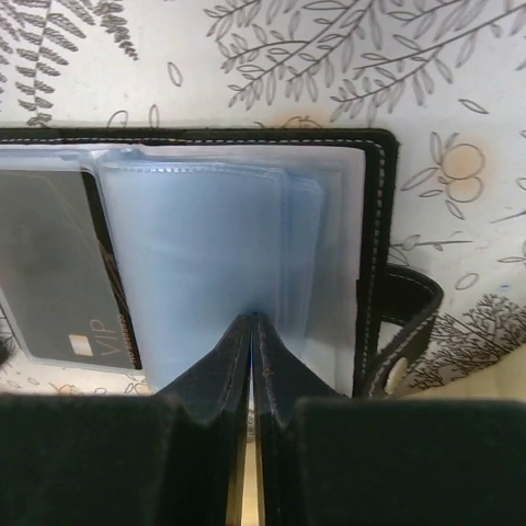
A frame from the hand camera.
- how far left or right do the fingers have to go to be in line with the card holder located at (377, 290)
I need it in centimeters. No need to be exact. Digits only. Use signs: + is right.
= 4
